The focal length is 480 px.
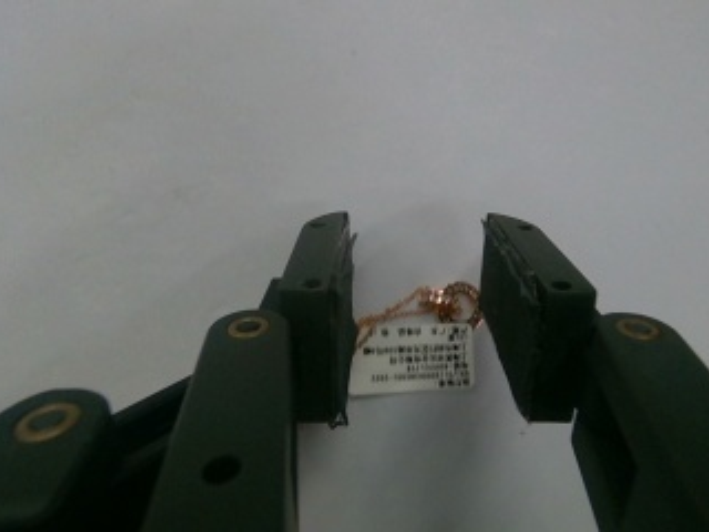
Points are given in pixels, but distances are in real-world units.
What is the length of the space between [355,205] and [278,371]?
66 mm

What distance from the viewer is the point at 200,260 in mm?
116

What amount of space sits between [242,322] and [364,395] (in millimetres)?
46

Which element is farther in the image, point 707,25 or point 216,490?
point 707,25

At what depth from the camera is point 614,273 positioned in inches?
4.80

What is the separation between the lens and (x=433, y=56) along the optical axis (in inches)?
5.27

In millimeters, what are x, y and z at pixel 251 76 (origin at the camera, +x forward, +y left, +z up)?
(128, 27, 50)

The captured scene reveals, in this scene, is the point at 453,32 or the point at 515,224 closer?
the point at 515,224

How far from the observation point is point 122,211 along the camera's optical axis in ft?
0.385

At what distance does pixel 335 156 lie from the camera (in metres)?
0.124

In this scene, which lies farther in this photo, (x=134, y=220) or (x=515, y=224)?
(x=134, y=220)

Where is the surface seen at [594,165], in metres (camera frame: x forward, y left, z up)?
(0.129, -0.067, 0.028)

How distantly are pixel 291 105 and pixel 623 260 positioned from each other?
9.7 centimetres

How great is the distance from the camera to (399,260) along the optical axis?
0.119m

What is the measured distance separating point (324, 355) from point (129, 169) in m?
0.076

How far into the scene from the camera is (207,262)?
0.116 meters

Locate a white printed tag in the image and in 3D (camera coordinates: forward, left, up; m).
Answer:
(415,362), at (0.113, -0.014, -0.023)

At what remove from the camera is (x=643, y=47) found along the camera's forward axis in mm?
140
